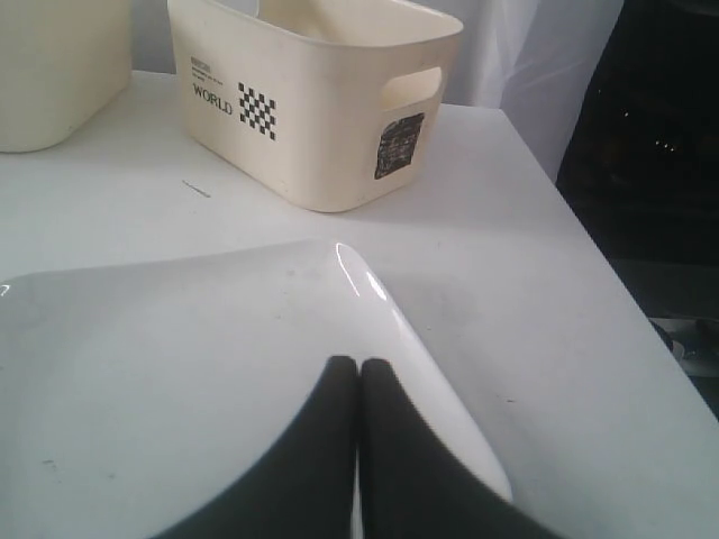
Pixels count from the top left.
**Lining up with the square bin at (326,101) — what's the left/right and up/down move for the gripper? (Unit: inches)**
Correction is 0.7 inches to the left and 1.2 inches up.

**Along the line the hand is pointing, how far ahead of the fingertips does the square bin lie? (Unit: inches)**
Around 12.0 inches to go.

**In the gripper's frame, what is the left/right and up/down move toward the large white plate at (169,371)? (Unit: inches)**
The sideways and vertical offset from the gripper's axis to the large white plate at (169,371) is 4.2 inches to the left and 4.2 inches down.

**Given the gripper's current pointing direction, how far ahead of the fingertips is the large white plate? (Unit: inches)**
Close to 6.8 inches.

